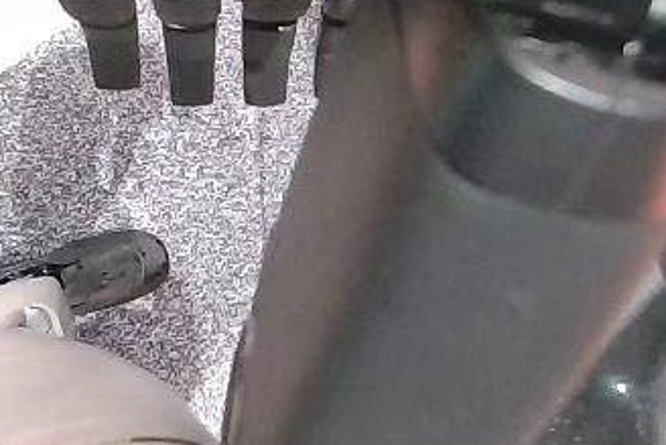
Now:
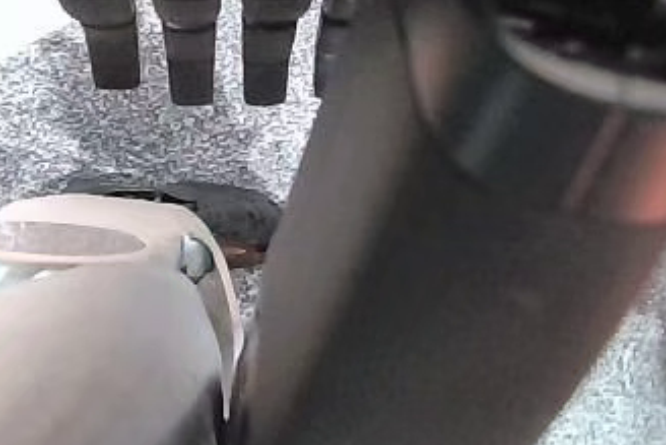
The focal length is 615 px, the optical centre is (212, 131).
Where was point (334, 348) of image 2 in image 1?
on the gripper
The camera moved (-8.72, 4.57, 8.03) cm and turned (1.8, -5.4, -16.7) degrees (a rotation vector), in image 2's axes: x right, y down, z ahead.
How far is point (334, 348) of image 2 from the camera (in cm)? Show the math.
Same point in image 1: it moves with the camera, so can't triangulate
Depth by eye ≈ 8.0 cm
